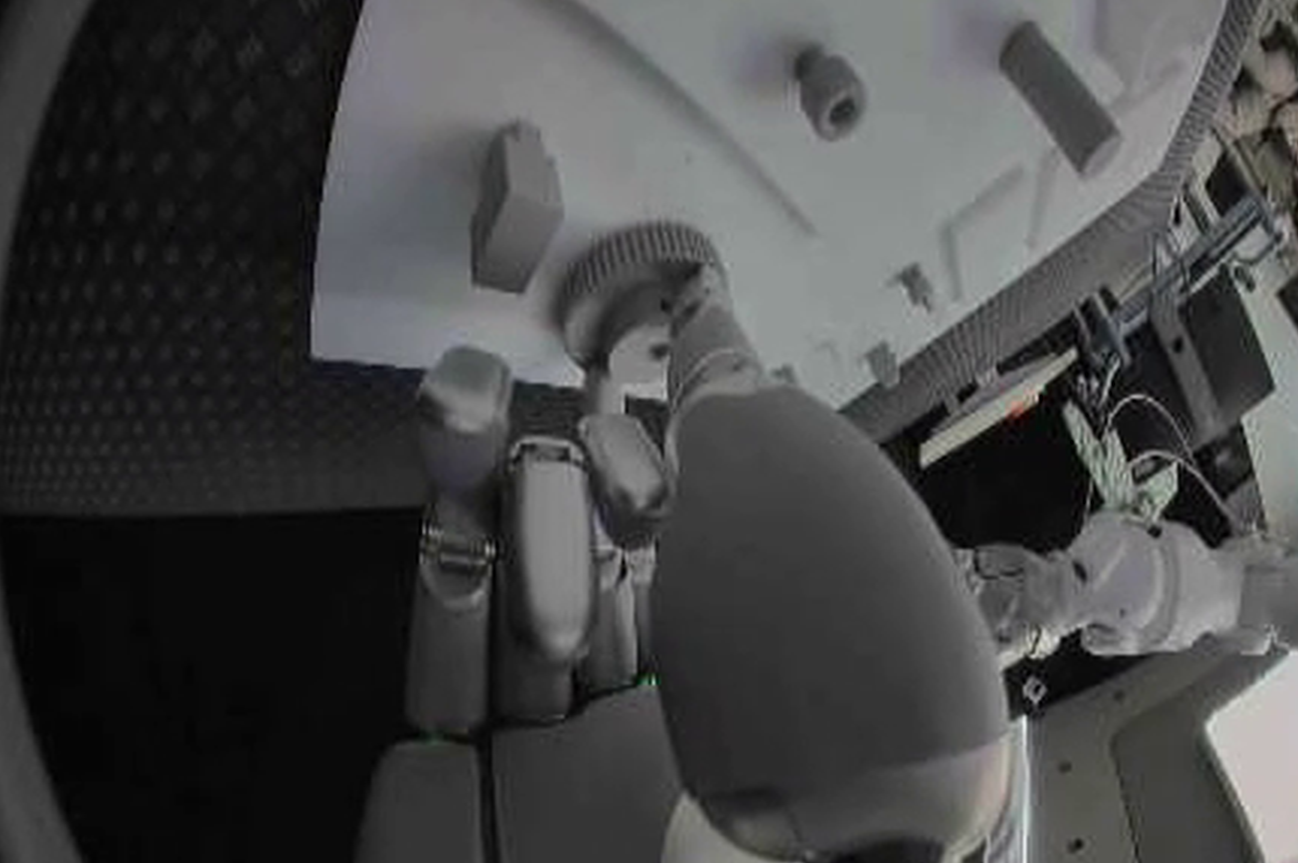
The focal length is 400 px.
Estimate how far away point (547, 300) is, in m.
0.12
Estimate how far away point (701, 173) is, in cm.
10.6
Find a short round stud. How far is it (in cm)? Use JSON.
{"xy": [831, 89], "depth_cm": 6.6}
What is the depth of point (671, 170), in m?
0.10
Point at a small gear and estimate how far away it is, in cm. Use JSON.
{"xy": [638, 282], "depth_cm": 11.9}
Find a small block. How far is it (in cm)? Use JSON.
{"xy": [517, 206], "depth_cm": 6.5}
